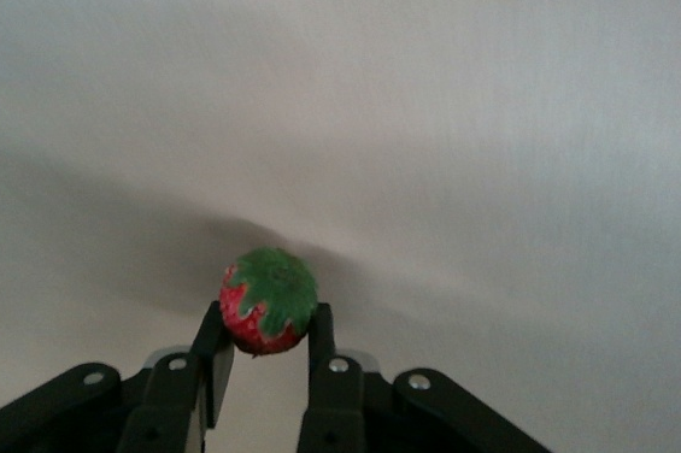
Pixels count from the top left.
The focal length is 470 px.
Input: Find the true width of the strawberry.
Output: Roughly 1.2 inches.
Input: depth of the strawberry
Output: About 5.6 inches from the camera.
